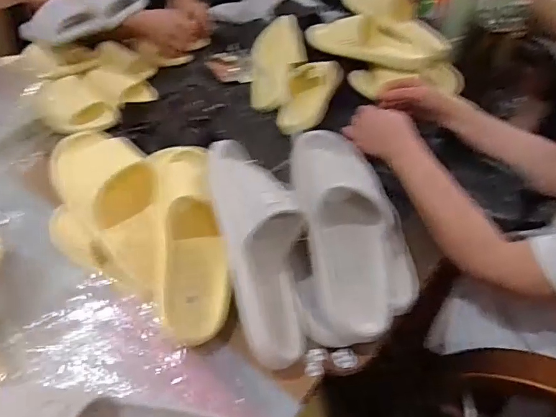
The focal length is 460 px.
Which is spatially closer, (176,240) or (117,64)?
(176,240)

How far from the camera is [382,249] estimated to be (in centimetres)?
58.5

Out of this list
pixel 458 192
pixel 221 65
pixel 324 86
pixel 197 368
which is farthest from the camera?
pixel 221 65

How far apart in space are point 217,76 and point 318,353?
2.462ft

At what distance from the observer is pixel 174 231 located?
0.514m

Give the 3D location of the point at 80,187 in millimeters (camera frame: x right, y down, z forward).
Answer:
(-257, -27, 582)

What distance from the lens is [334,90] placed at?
0.973m

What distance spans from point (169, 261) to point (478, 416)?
58.4 cm

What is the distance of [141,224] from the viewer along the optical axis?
0.553 metres

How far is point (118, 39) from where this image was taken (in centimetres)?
107.2

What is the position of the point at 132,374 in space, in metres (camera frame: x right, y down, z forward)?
(-0.143, 0.162, 0.439)

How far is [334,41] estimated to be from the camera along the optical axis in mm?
1003

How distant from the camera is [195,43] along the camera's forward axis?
1.267m

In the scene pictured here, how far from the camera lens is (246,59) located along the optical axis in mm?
1064

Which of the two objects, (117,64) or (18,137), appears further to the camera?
(117,64)

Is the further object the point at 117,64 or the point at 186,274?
the point at 117,64

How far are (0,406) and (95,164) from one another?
1.074 ft

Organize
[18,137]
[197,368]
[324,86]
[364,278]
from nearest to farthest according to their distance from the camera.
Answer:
[197,368]
[364,278]
[18,137]
[324,86]

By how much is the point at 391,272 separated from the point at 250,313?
21.1 cm

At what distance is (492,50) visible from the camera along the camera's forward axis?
45.70 inches

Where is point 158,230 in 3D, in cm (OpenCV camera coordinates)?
(-13.7, 2.5, 51.9)

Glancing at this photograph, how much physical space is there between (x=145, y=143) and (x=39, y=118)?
0.211m

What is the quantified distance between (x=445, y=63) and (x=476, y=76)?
214 millimetres
